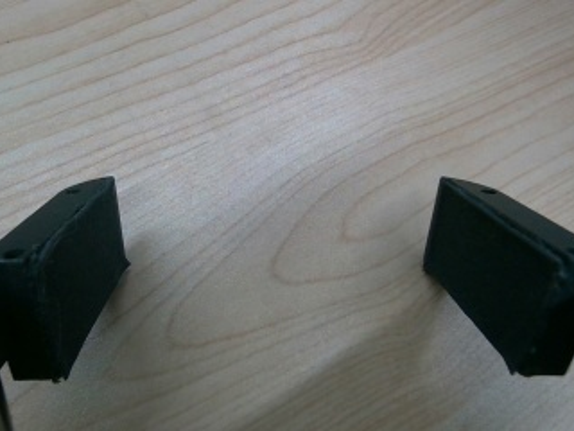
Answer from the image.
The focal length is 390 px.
Input: camera to point <223, 124> distance pls
Measure in inches. Return JSON.
Output: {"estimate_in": 4.6}
Input: camera to point <155, 146> distance pls
Measure in inches. Return JSON.
Output: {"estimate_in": 4.4}
Input: camera to point <135, 153> distance pls
Measure in inches. Return JSON.
Output: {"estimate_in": 4.3}
Input: camera to point <248, 214> distance pls
Measure in inches. Return JSON.
Output: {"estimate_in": 4.2}
